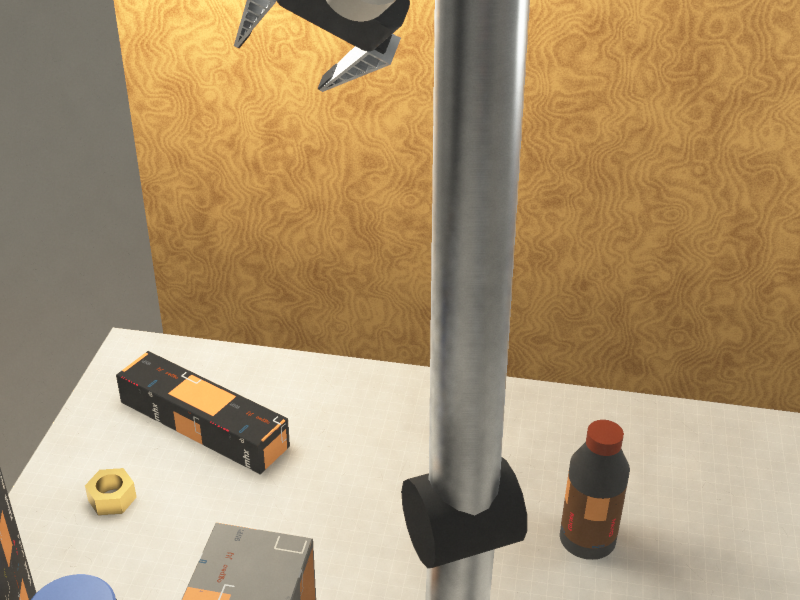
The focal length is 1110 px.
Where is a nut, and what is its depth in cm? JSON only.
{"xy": [113, 499], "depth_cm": 100.2}
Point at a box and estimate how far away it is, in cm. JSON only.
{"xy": [204, 411], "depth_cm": 106.9}
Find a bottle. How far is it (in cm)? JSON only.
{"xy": [595, 493], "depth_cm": 92.9}
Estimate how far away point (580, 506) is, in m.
0.94
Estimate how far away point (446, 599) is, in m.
0.78
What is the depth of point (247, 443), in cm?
104.0
